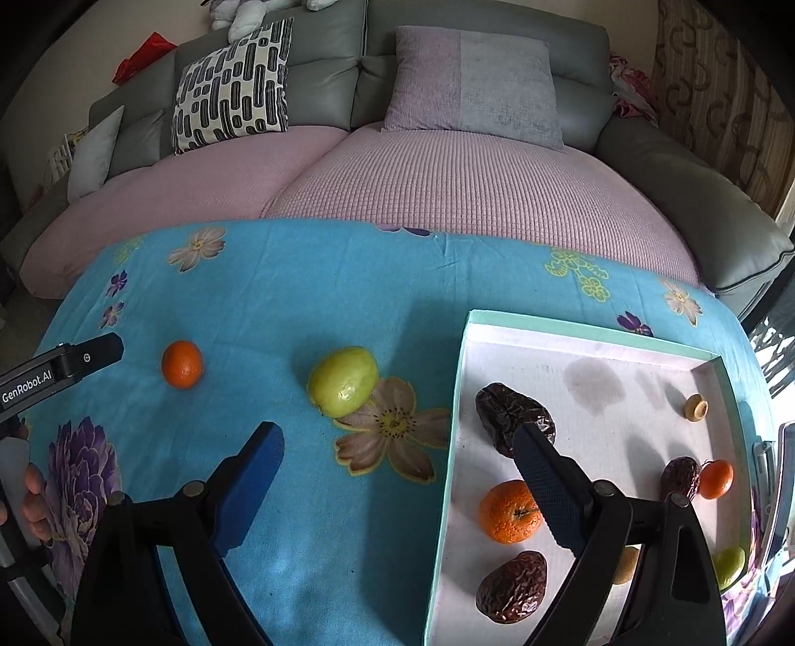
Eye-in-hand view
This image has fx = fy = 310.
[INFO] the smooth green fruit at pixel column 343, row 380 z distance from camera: 7.1 in
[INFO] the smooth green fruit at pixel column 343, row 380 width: 1.9 in
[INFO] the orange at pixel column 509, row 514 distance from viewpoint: 5.1 in
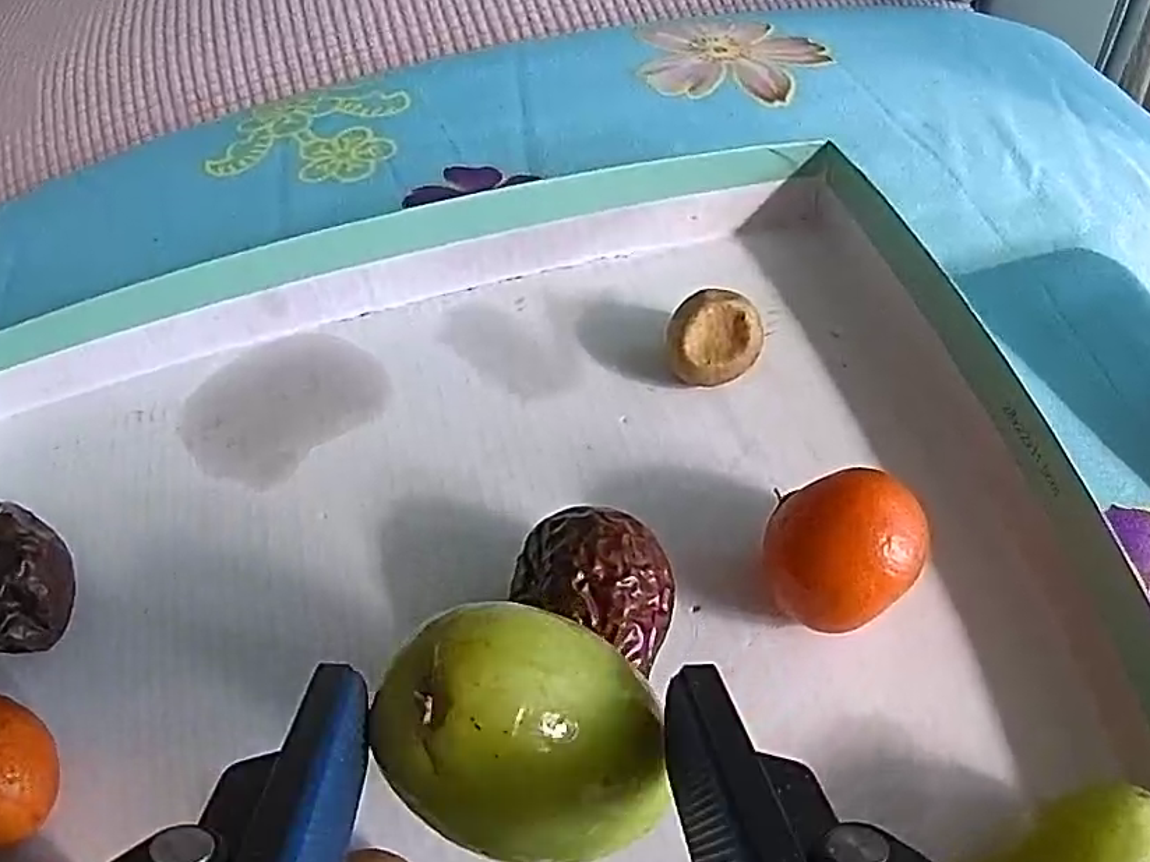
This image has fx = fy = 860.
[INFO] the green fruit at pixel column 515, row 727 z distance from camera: 4.3 in
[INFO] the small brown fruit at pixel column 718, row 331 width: 1.0 in
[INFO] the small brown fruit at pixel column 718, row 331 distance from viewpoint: 8.2 in
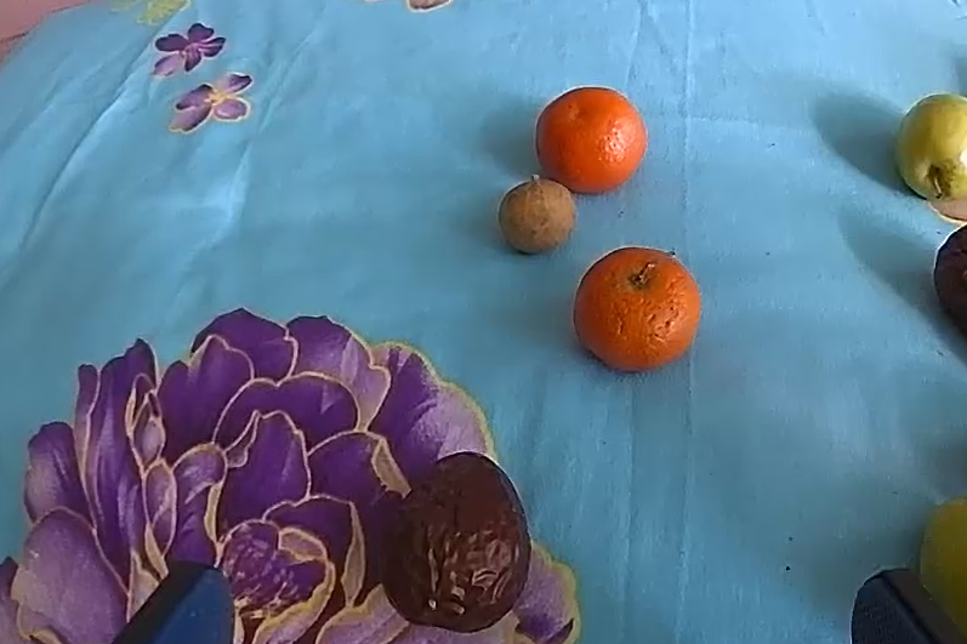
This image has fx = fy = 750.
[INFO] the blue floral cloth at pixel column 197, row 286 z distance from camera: 9.5 in
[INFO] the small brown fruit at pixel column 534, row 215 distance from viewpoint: 9.2 in
